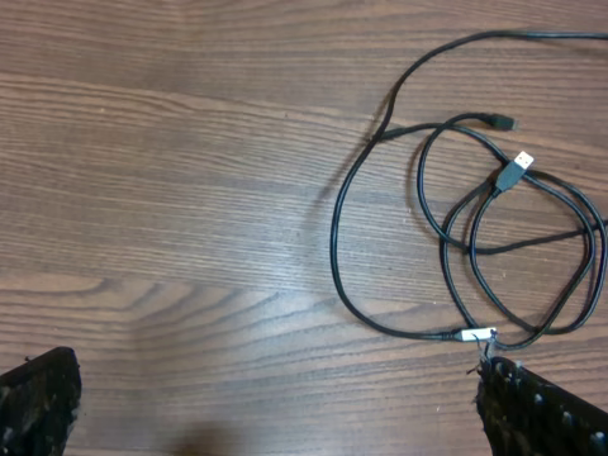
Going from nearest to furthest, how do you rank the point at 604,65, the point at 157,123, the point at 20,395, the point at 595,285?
the point at 20,395, the point at 157,123, the point at 595,285, the point at 604,65

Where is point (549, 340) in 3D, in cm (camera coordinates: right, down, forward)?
(20.7, 9.5, 35.6)

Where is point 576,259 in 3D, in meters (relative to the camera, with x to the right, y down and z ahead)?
(0.242, 0.028, 0.375)

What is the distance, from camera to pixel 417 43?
39.4cm

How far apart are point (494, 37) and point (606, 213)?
0.197 metres

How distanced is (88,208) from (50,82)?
0.114 meters

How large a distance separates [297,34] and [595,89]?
0.980 feet

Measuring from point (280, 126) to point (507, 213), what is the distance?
21.5 cm

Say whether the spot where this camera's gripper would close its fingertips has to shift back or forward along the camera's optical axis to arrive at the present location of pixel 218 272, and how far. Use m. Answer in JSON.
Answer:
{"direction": "forward", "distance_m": 0.228}

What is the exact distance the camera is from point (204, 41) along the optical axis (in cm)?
36.1

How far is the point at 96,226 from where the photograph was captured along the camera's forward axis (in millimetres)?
315

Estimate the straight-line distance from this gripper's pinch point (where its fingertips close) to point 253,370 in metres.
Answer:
0.233

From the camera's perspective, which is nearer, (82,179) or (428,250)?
(82,179)

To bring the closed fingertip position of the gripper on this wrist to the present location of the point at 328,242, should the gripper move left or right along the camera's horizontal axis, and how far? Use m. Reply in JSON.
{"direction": "right", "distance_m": 0.025}

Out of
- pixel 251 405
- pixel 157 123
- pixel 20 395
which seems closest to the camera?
pixel 20 395

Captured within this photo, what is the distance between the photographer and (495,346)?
1.141ft

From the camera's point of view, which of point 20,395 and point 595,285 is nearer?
point 20,395

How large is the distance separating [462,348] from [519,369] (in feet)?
0.917

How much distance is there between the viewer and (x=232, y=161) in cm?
34.3

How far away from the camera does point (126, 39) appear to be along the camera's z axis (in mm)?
350

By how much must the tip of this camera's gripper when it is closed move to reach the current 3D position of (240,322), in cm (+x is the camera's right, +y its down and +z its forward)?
(-4.5, 3.9, 22.3)

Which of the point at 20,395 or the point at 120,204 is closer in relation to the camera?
the point at 20,395

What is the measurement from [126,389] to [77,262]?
0.102 meters

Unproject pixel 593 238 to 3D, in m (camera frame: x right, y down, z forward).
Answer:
(0.259, 0.010, 0.378)

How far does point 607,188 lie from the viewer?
0.394 metres

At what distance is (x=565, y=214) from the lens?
0.382 meters

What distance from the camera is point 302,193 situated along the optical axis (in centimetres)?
34.7
